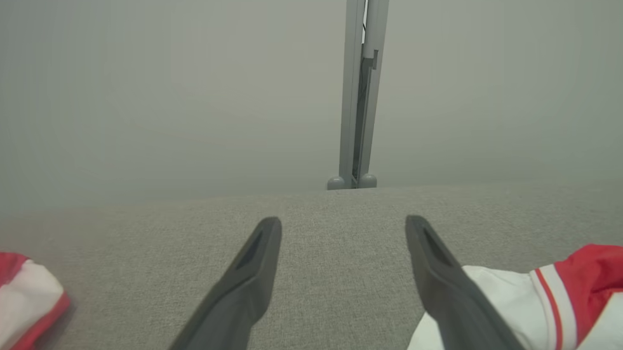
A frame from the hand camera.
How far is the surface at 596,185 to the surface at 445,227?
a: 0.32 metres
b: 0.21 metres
a
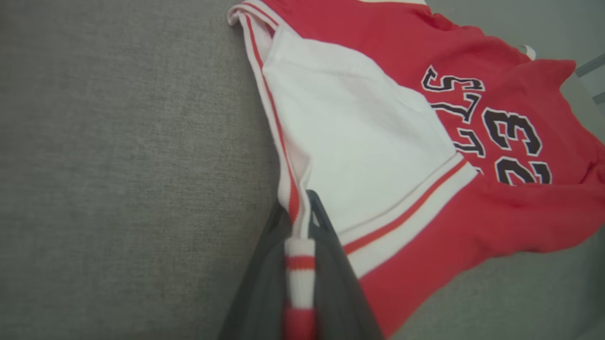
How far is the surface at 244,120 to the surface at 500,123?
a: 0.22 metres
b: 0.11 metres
a
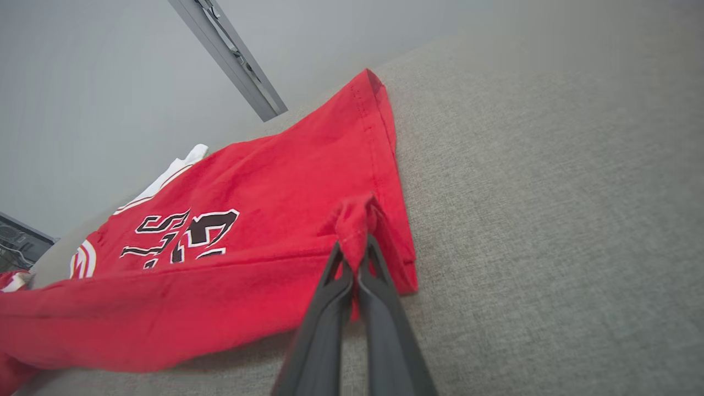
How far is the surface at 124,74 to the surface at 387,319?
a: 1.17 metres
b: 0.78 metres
b
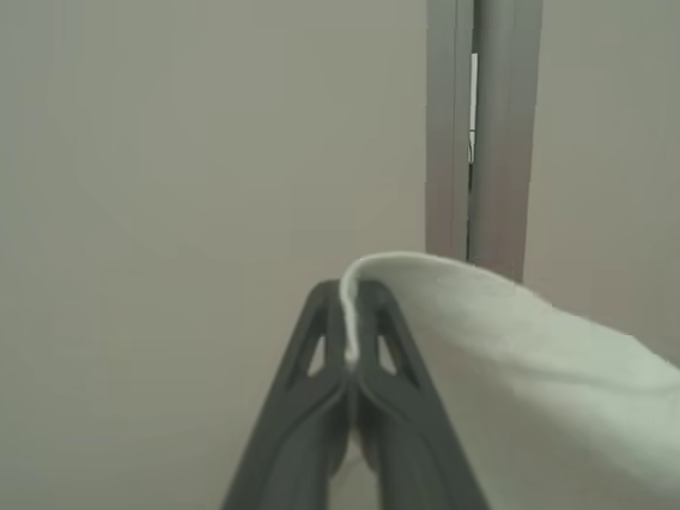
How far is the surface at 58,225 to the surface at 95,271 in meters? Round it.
0.03 metres
